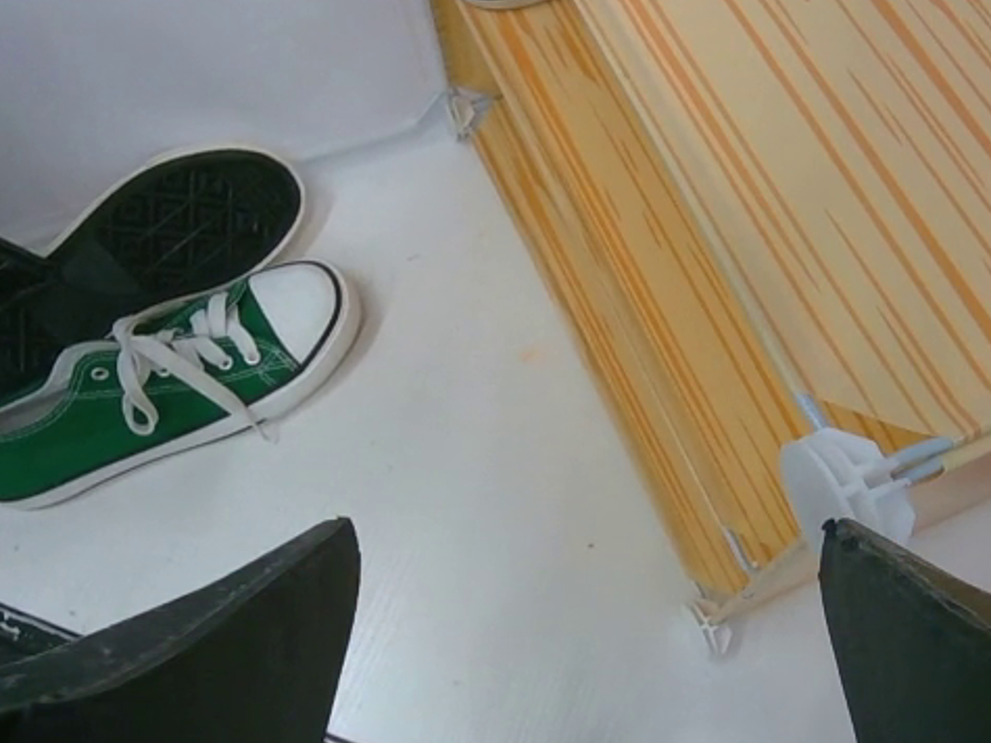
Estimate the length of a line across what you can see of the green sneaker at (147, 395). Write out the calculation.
Actual size ≈ 8.7 cm
Opposite edges: (122, 319), (168, 456)
Size in the image = √((168 - 122)² + (456 - 319)²) = 145 px
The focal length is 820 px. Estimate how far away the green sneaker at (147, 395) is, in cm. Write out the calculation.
Depth = focal length · actual size / size in the image = 820 · 8.7 / 145 = 49.2 cm
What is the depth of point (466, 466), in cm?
52.4
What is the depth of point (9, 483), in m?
0.473
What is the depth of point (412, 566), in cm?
50.3
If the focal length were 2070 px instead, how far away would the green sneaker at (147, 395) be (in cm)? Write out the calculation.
Depth = focal length · actual size / size in the image = 2070 · 8.7 / 145 = 124.2 cm
